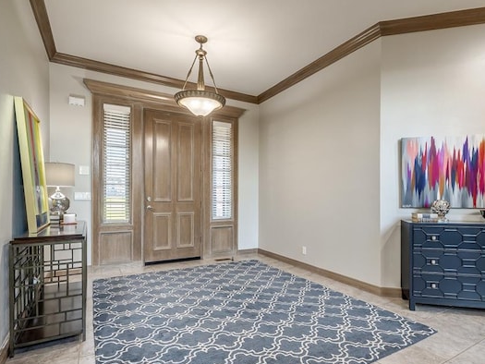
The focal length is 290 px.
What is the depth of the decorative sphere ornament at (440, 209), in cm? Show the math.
Edges: (440, 199), (440, 219)
Actual size ≈ 21.6 cm
Apparent size = 219 − 199 = 20 px
Depth = focal length × actual size ÷ apparent size = 290 × 21.6 ÷ 20 = 313.2 cm
